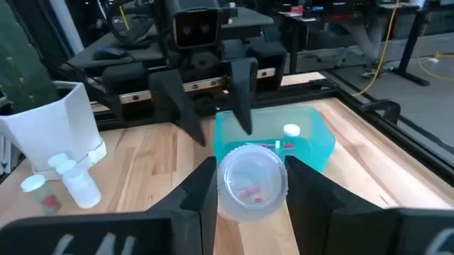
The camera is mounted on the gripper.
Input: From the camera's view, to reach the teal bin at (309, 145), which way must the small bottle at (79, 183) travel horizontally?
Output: right
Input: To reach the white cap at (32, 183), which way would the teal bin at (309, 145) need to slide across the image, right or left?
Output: left
